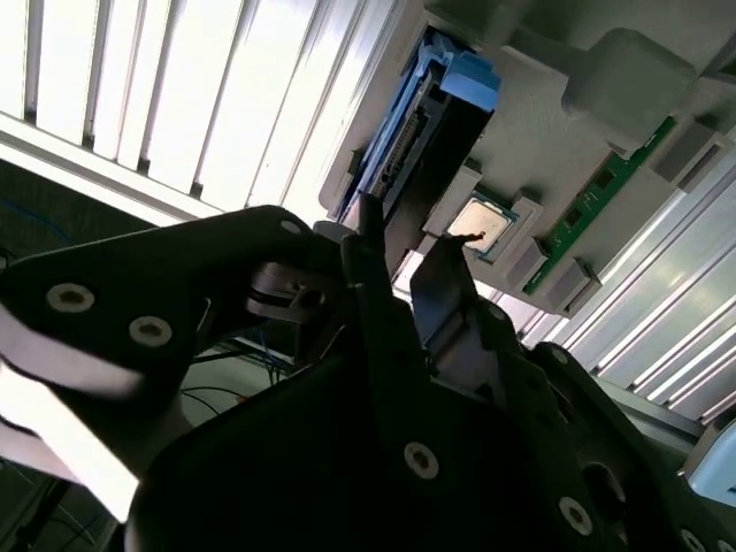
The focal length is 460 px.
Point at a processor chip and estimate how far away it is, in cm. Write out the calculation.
Position in the image: (478, 217)
Endpoints: (461, 210), (498, 238)
Span in the image = √((498 - 461)² + (238 - 210)²) = 46 px
Actual span ≈ 3.2 cm
Depth = focal length · actual span / span in the image = 460 · 3.2 / 46 = 32.0 cm
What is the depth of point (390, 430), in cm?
6.7
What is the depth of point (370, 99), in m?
0.28
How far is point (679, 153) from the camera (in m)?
0.27
